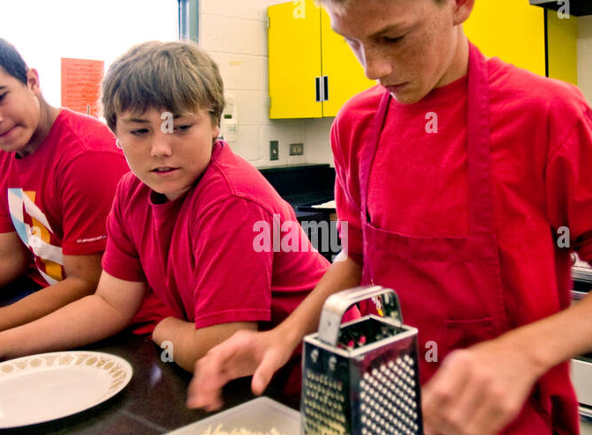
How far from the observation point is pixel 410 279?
3.43 ft

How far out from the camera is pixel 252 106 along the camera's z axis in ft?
13.1

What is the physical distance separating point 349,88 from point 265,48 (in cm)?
74

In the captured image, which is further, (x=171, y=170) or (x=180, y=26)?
(x=180, y=26)

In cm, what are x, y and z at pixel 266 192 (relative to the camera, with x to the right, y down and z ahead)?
(-6, -5, 127)

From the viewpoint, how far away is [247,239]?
1.16m

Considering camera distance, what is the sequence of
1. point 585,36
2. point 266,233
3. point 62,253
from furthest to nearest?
point 585,36 > point 62,253 > point 266,233

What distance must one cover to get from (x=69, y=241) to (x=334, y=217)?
78.7 inches

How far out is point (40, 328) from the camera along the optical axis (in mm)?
1259

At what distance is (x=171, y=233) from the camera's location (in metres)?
1.31

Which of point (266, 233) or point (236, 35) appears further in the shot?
point (236, 35)

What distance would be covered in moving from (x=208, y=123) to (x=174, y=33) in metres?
2.64

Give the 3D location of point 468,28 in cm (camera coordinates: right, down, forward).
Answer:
(78, -85, 292)

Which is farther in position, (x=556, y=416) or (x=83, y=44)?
(x=83, y=44)

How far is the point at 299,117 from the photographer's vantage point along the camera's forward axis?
155 inches

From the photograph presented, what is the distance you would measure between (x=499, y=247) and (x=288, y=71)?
3.13m

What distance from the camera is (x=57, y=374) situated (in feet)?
3.74

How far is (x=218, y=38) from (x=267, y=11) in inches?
16.8

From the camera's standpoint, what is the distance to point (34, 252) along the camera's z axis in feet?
5.69

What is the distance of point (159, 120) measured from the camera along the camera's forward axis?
1.22 meters

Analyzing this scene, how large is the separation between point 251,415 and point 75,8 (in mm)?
2936

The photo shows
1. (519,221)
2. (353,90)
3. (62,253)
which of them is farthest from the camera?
(353,90)

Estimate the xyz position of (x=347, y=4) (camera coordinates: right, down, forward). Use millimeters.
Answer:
(71, -290, 890)
